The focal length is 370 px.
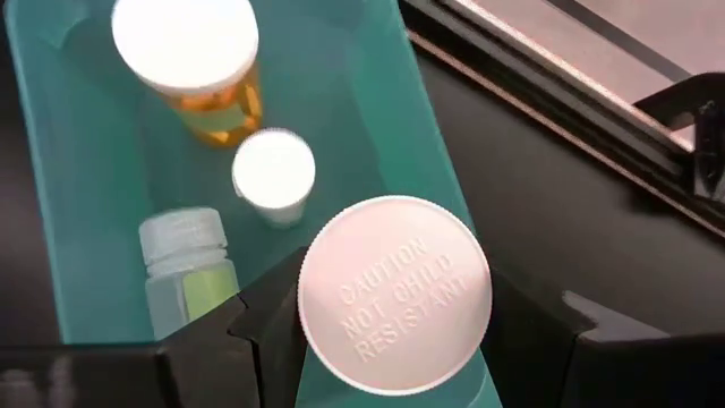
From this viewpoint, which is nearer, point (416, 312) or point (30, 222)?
point (416, 312)

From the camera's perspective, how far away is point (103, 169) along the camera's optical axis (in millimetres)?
148

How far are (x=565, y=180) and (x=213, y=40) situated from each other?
203mm

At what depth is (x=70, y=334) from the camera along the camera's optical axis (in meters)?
0.108

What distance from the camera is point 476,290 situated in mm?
88

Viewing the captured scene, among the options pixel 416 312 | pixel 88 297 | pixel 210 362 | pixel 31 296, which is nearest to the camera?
pixel 210 362

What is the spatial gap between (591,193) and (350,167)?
14.8cm

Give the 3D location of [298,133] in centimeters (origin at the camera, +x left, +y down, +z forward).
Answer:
(3.2, -3.7, 19.6)

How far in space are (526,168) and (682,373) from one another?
191 mm

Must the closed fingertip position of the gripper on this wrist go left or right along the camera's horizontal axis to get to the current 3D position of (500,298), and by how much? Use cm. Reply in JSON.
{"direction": "right", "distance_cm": 2.1}

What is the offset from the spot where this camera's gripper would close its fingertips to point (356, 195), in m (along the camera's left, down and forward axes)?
(0.012, -0.022, 0.085)

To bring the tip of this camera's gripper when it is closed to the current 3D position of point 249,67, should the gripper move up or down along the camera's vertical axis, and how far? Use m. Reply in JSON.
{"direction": "up", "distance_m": 0.068}

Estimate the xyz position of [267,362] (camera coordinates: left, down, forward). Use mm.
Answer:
(16, 28, 65)

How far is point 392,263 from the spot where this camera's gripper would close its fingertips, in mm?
21

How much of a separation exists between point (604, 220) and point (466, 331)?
182 millimetres

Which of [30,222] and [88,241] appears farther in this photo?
[30,222]

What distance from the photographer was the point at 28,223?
0.168 m

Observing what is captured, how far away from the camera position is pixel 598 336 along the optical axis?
5.7 centimetres

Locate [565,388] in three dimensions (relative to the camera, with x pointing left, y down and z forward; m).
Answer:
(-0.034, 0.031, 0.061)

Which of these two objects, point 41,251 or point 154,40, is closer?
point 154,40

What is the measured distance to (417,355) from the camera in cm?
8.4

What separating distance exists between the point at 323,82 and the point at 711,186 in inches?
8.98

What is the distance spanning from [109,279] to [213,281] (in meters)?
0.035

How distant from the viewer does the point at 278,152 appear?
13.1 cm

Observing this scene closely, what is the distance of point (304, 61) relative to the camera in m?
0.204

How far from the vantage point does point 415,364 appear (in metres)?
0.084

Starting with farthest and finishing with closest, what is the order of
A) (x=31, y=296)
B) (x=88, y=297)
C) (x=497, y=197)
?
(x=497, y=197), (x=31, y=296), (x=88, y=297)
